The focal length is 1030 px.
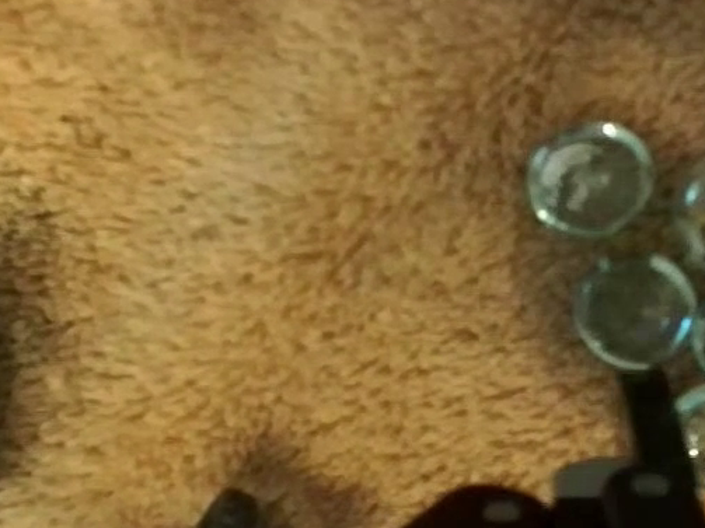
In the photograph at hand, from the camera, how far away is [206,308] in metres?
0.17

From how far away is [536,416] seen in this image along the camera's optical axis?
16.8 centimetres

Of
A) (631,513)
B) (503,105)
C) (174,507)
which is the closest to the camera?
(631,513)

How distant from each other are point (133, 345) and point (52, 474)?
2.9 centimetres

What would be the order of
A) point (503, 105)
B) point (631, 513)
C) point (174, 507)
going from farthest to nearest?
1. point (174, 507)
2. point (503, 105)
3. point (631, 513)

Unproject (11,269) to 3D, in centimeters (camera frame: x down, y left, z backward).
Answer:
(0.1, 5.4, -18.1)

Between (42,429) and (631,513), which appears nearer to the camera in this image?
(631,513)

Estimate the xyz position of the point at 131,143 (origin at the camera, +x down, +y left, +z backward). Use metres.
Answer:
(-0.019, 0.034, -0.171)

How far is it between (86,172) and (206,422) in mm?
45

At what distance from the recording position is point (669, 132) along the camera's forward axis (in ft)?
0.50

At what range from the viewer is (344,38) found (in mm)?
158

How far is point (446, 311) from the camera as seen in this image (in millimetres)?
167

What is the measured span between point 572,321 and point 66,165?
0.08 m

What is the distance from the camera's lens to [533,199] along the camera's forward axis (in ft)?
0.52

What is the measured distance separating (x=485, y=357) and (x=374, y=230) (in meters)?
0.03

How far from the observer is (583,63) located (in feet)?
0.50

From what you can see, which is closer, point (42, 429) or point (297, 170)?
point (297, 170)

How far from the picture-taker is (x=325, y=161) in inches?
6.43

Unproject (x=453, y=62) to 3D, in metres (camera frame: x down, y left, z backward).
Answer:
(-0.030, -0.015, -0.155)

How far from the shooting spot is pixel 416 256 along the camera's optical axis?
16.5 centimetres

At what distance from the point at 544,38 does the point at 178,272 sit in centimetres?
6.9

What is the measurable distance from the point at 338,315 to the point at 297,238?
0.01 metres
